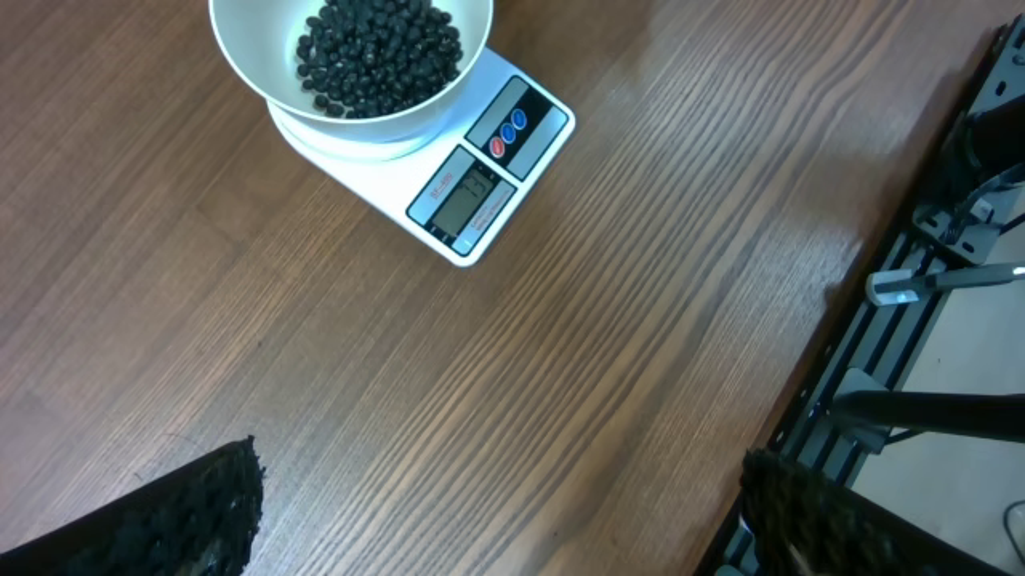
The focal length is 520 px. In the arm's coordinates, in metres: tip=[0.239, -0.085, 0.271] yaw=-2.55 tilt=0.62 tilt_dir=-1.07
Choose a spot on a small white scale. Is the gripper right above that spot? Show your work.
Small white scale: pixel (450, 189)
Going straight down, the gripper lands at: (487, 401)
Error right in the picture ≈ -0.029 m
Error up in the picture ≈ 0.152 m
Picture right, in the arm's axes = (cos(yaw), sin(yaw)) = (cos(-2.55), sin(-2.55)) = (-0.830, -0.558)
Picture up, in the arm's axes = (-sin(yaw), cos(yaw)) = (0.558, -0.830)
Move = error right * picture right + error up * picture up = -0.029 * (-0.830, -0.558) + 0.152 * (0.558, -0.830) = (0.109, -0.110) m
Goal = tip + move = (0.239, -0.085) + (0.109, -0.110) = (0.348, -0.195) m
Length of the move = sqrt(0.109^2 + (-0.110)^2) = 0.155 m
Lined up (within 0.02 m)? 0.155 >= 0.02, so no
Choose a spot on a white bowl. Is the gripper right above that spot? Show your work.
White bowl: pixel (258, 24)
Going straight down, the gripper lands at: (487, 401)
Error right in the picture ≈ -0.154 m
Error up in the picture ≈ 0.244 m
Picture right, in the arm's axes = (cos(yaw), sin(yaw)) = (cos(-2.55), sin(-2.55)) = (-0.830, -0.558)
Picture up, in the arm's axes = (-sin(yaw), cos(yaw)) = (0.558, -0.830)
Move = error right * picture right + error up * picture up = -0.154 * (-0.830, -0.558) + 0.244 * (0.558, -0.830) = (0.264, -0.117) m
Goal = tip + move = (0.239, -0.085) + (0.264, -0.117) = (0.503, -0.202) m
Length of the move = sqrt(0.264^2 + (-0.117)^2) = 0.289 m
Lined up (within 0.02 m)? 0.289 >= 0.02, so no
